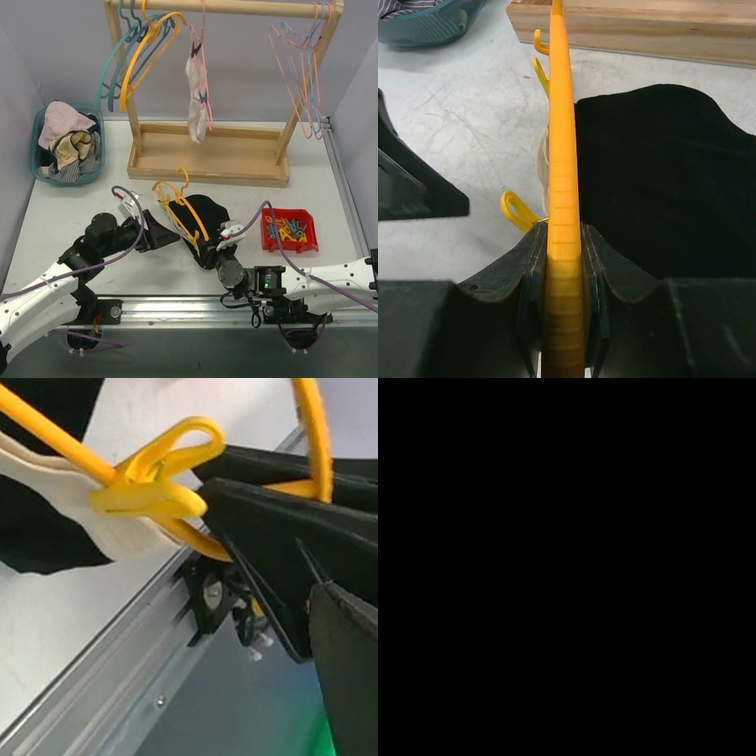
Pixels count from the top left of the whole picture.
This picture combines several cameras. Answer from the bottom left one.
What's the camera depth reading for the surface at (145,594) in cm? Roughly is fine.

42 centimeters

How far is the yellow clip located at (158,473) located from the surface at (158,657) in cm? Roughly is fine.

26 centimeters

The yellow clip located at (158,473) is how far from the camera in cm? Roughly is fine.

20 centimeters

Need to know how much deeper the surface at (233,733) is than the surface at (182,577). Report lengths in cm. Roughly is fine.

8 centimeters

Which is farther out, the surface at (291,747) or the surface at (176,738)?

the surface at (291,747)

The surface at (158,657) and the surface at (346,742): which is further from the camera?

the surface at (158,657)

